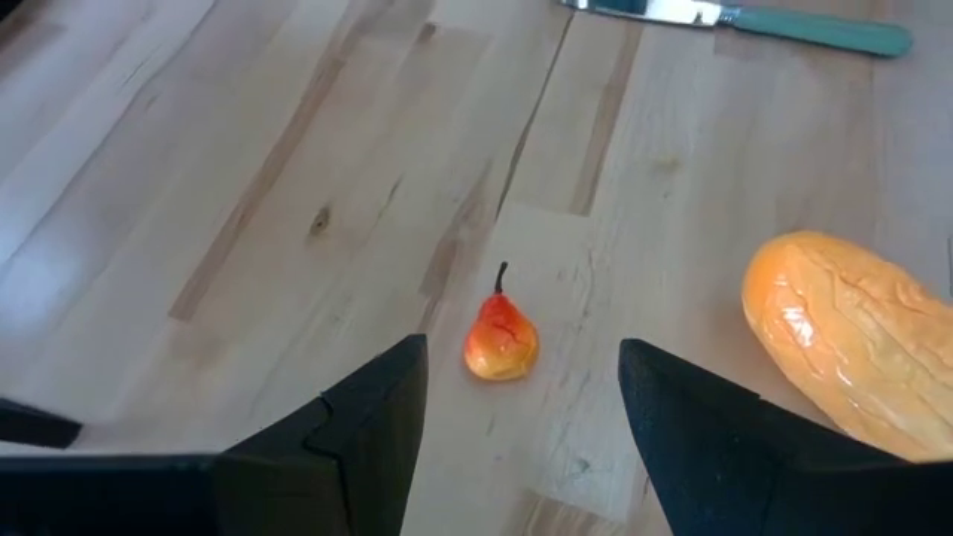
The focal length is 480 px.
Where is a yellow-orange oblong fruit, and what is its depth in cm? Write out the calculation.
Pixel: (849, 335)
Endpoints: (823, 411), (899, 266)
Apparent size = √((899 − 823)² + (411 − 266)²) = 164 px
True size ≈ 5.7 cm
Depth = focal length × true size / apparent size = 480 × 5.7 / 164 = 16.7 cm
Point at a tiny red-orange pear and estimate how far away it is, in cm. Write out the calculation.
Pixel: (501, 338)
Endpoints: (479, 313), (538, 342)
Apparent size = √((538 − 479)² + (342 − 313)²) = 66 px
True size ≈ 2.6 cm
Depth = focal length × true size / apparent size = 480 × 2.6 / 66 = 18.9 cm
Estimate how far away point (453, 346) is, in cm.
21.3
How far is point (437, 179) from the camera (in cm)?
25.1
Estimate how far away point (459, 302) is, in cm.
22.1
